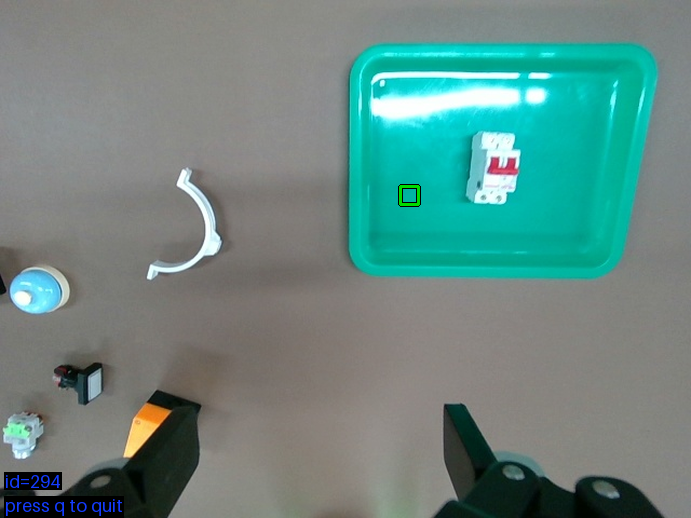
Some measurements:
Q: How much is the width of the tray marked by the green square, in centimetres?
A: 33.4
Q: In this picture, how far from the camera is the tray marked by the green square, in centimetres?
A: 51.8
